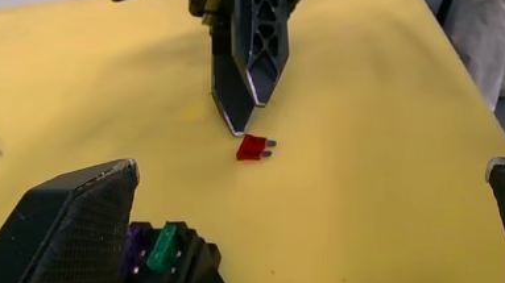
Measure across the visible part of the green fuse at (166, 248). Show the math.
Physical span: about 1.7 cm
Edges: (156, 272), (176, 229)
Span in the image = sqrt((176 - 156)^2 + (272 - 229)^2) = 47 px
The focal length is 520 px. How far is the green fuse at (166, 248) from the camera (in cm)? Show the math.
Distance from the camera = focal length * physical span / span in the image = 520 * 1.7 / 47 = 18.8 cm
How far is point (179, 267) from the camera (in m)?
0.186
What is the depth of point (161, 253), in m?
0.182
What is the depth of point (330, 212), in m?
0.229
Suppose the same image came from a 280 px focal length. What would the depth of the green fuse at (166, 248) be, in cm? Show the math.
Distance from the camera = focal length * physical span / span in the image = 280 * 1.7 / 47 = 10.1 cm
